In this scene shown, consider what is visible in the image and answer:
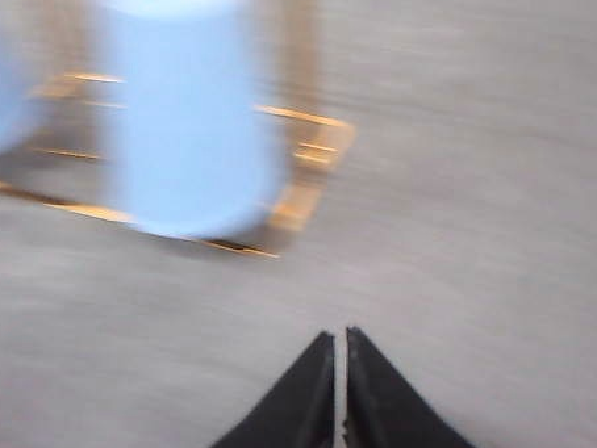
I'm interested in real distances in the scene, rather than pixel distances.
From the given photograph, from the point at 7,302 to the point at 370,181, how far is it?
8.34 inches

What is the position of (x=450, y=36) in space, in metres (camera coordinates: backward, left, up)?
(-0.475, -0.124, 0.153)

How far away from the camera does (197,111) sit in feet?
0.837

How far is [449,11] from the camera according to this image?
50.4 centimetres

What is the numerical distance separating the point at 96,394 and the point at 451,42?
362 mm

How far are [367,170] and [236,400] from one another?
167 mm

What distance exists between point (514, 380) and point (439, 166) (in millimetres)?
149

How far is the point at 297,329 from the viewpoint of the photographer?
0.298 m

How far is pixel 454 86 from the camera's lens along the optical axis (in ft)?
1.404

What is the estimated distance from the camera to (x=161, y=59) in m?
0.241

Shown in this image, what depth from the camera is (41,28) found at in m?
0.533

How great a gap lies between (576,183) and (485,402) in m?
0.161

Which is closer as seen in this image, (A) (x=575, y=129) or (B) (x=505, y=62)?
(A) (x=575, y=129)

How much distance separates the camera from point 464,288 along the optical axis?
1.001 feet

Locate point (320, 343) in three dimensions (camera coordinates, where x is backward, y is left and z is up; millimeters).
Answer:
(-118, -4, -24)

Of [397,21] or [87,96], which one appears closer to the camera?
[87,96]

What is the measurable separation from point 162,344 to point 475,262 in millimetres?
167

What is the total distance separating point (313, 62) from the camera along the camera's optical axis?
1.531 feet

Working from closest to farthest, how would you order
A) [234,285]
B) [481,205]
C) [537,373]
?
[537,373]
[234,285]
[481,205]

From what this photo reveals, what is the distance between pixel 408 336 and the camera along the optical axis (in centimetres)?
28.9

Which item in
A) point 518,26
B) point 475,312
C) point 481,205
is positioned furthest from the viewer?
point 518,26

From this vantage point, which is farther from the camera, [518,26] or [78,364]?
[518,26]

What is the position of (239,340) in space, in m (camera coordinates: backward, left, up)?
(-0.296, 0.029, -0.057)
